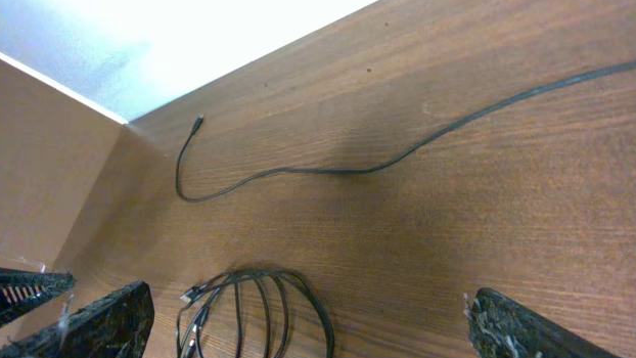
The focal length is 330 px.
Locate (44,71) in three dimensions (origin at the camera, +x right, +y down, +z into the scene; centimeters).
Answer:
(-65.3, -25.8, 78.1)

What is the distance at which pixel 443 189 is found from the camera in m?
0.26

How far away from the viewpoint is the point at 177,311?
400 mm

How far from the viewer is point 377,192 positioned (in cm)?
29.5

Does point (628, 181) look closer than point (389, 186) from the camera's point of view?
Yes

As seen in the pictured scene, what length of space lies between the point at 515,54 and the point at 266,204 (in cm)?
28.1

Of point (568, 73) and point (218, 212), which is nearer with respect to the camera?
point (568, 73)

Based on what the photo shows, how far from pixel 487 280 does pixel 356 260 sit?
0.331ft

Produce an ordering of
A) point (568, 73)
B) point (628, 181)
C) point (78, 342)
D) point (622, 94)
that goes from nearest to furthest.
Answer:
point (78, 342)
point (628, 181)
point (622, 94)
point (568, 73)

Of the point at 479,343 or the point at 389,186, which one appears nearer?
the point at 479,343

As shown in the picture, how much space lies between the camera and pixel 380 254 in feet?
0.88

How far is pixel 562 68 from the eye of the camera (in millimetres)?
243

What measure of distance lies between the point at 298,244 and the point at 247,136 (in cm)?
21.4

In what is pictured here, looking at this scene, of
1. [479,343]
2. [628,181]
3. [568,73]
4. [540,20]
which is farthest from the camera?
[540,20]

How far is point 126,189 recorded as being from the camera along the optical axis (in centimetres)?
69.9

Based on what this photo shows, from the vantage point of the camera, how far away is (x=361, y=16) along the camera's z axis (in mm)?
435

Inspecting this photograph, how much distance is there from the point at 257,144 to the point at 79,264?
0.52 m

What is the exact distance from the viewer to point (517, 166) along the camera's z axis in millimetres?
232

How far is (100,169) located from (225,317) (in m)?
0.75

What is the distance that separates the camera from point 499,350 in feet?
0.27

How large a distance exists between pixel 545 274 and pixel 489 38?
208mm

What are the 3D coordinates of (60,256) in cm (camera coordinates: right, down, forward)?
(-61.7, 18.5, 78.2)

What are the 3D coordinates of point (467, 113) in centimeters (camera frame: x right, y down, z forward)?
(12.4, -5.5, 27.6)
